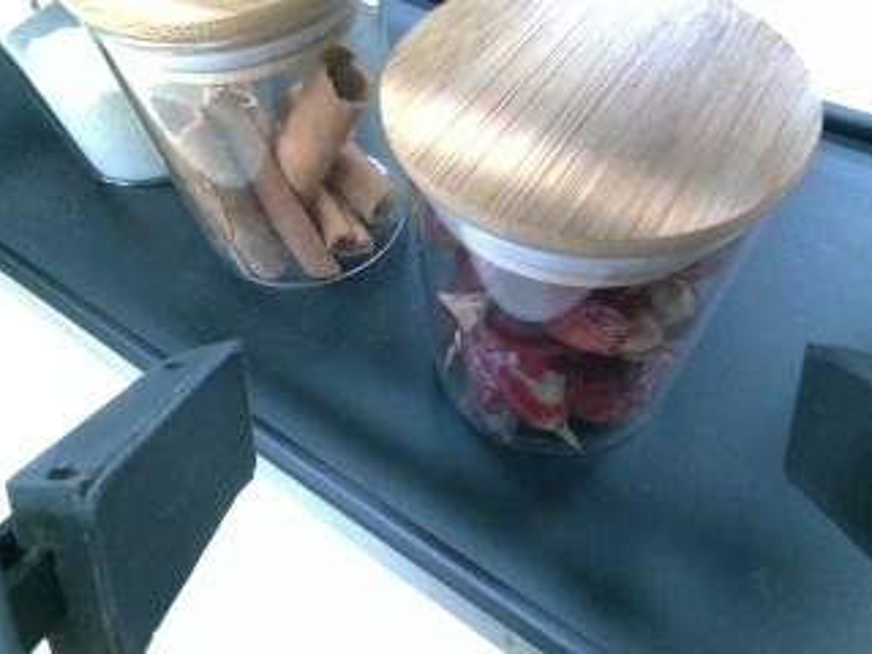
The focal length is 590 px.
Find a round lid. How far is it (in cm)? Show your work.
Pixel: (603, 123)
Edge pixels: (388, 129), (818, 129)
Size in pixels = 818 - 388 = 430 px
True size: about 6.3 cm
Depth = focal length * true size / size in pixels = 590 * 6.3 / 430 = 8.6 cm
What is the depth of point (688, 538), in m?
0.139
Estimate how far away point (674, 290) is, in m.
0.098
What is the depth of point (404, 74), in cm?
9.5
